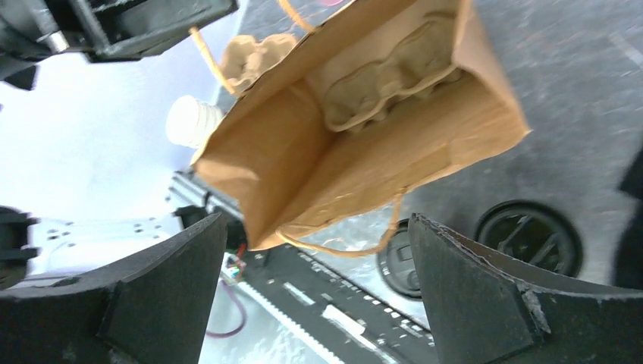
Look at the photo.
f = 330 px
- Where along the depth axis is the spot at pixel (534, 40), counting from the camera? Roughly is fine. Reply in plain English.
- Seen from the camera, the spot at pixel (534, 40) lies at a depth of 16 in.
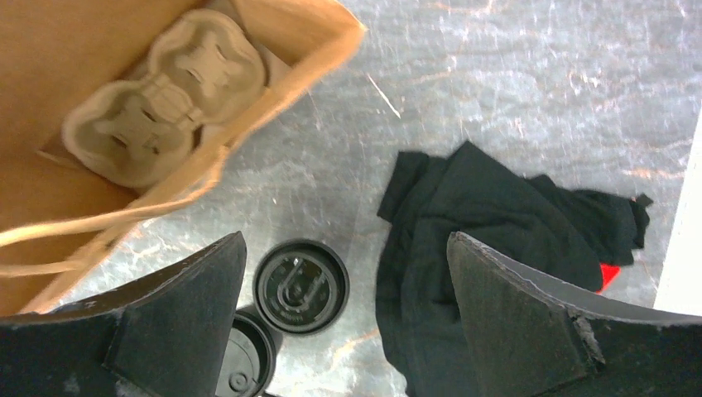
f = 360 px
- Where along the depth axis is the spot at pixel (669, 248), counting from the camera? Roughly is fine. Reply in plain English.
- Seen from the camera, the spot at pixel (669, 248) lies at a depth of 17 in.
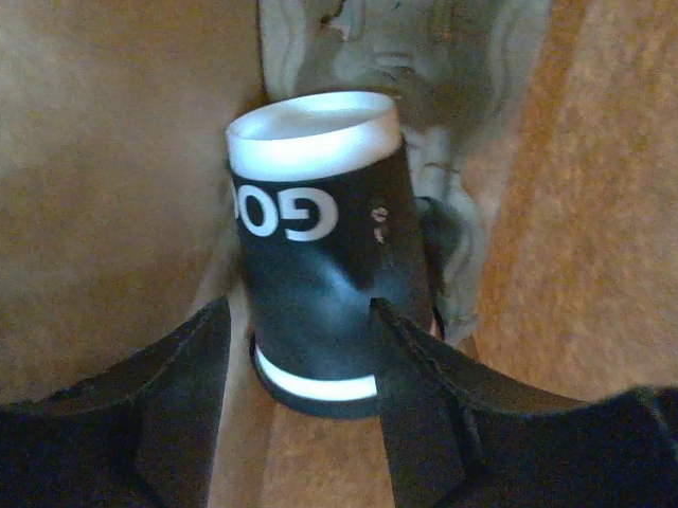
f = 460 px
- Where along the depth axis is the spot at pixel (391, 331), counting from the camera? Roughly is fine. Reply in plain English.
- Seen from the camera, the spot at pixel (391, 331) lies at a depth of 4 in.
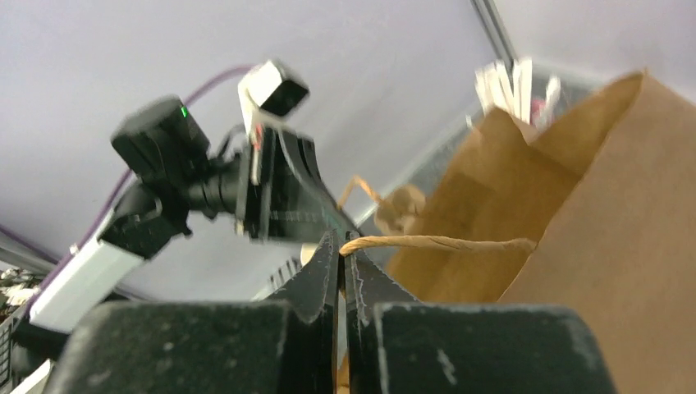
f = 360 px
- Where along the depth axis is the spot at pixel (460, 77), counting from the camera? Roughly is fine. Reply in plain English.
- Seen from the camera, the spot at pixel (460, 77) lies at a depth of 33 in.
